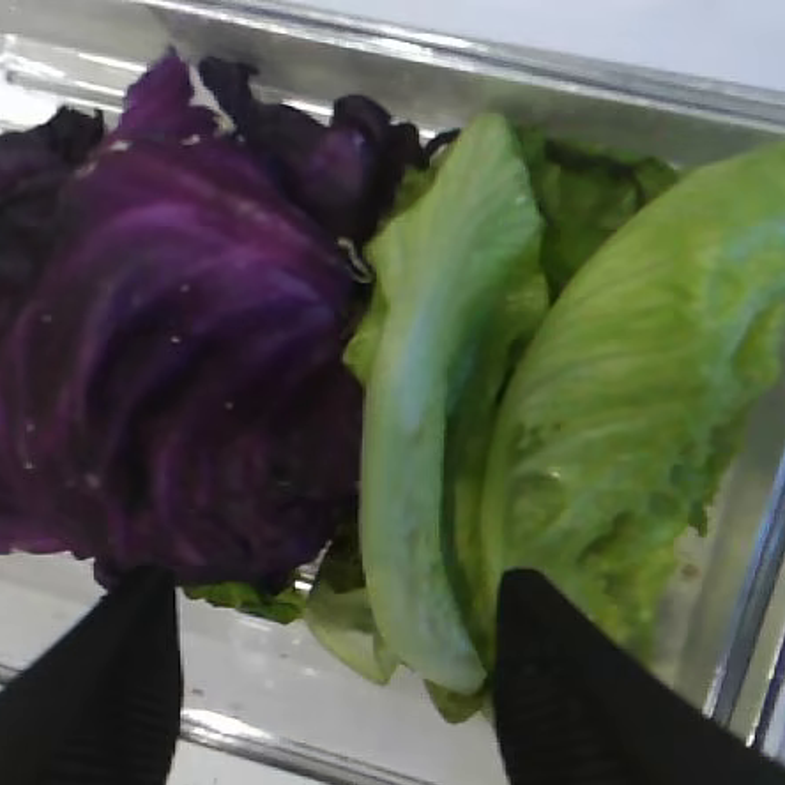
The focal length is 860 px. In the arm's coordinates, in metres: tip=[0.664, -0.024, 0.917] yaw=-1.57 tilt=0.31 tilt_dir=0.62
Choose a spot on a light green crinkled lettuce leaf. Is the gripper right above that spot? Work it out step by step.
Light green crinkled lettuce leaf: at (639, 379)
Where the gripper would land: (376, 548)
Gap right in the picture ≈ 0.045 m
Gap up in the picture ≈ 0.033 m
Picture right, in the arm's axes = (cos(yaw), sin(yaw)) = (cos(-1.57), sin(-1.57)) = (0.001, -1.000)
Picture up, in the arm's axes = (-sin(yaw), cos(yaw)) = (1.000, 0.001)
Move = gap right × picture right + gap up × picture up = 0.045 × (0.001, -1.000) + 0.033 × (1.000, 0.001) = (0.033, -0.045) m
New position = tip + move = (0.664, -0.024) + (0.033, -0.045) = (0.697, -0.069) m
Length of the move = √(0.033² + (-0.045)²) = 0.056 m
Lined up (within 0.02 m)? 0.056 ≥ 0.02, so no
